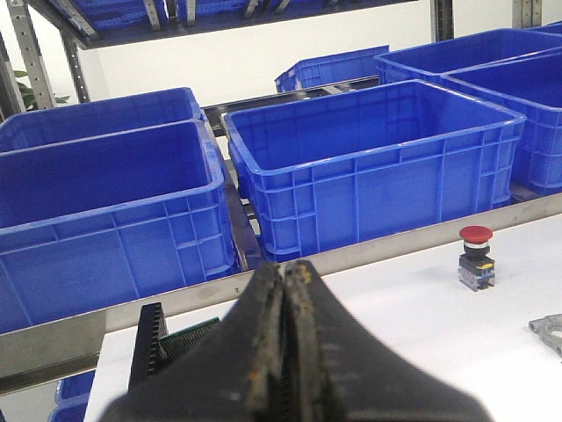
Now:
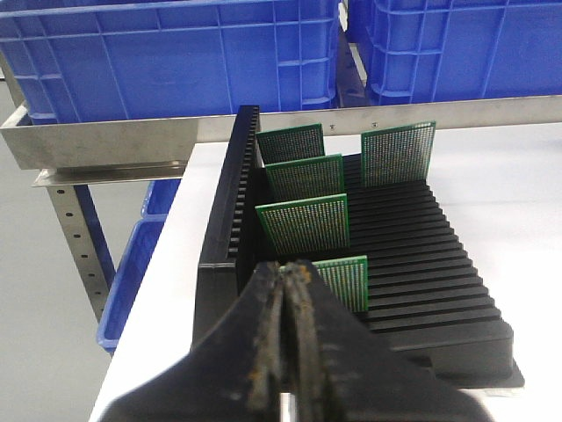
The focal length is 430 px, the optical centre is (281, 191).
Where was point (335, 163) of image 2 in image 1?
hidden
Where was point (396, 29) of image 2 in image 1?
[274, 202]
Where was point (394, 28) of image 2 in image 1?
[273, 202]
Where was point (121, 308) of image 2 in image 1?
out of view
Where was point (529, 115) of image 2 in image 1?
[400, 248]
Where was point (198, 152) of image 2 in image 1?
[108, 341]
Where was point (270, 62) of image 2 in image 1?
[168, 247]
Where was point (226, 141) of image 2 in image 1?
[135, 325]
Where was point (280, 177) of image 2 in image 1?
hidden
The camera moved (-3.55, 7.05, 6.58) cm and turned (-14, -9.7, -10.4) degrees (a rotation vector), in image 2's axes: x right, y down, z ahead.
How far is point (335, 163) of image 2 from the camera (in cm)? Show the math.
Same point in image 1: hidden, so can't triangulate
Depth ≈ 33.4 cm
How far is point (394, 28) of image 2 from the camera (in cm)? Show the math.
Same point in image 1: (273, 202)
Lens distortion: small
Without the rotation = (273, 202) rotated by (14, 9.7, 10.4) degrees = (355, 100)
Shift in y = 100 - 28 = 72 px
Pixels from centre = 100 - 191 = -91 px
Depth = (focal length * move down - pixels from centre * move ahead) / shift = (430 * 7.05 - (-91) * 6.58) / 72 = (3031.5 - (-598.78)) / 72 = 3630.28 / 72 = 50.4 cm
